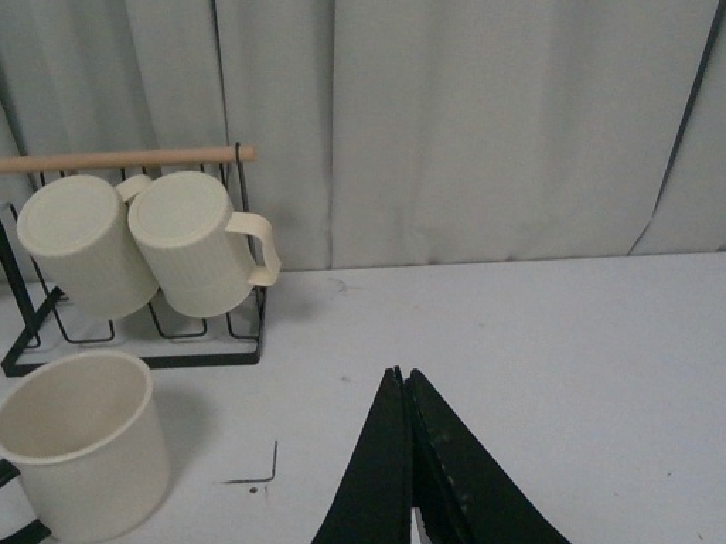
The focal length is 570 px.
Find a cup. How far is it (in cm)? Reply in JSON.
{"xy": [81, 452], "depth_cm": 30.8}
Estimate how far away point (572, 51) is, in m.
0.491
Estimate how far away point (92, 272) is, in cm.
40.8
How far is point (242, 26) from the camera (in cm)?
45.9
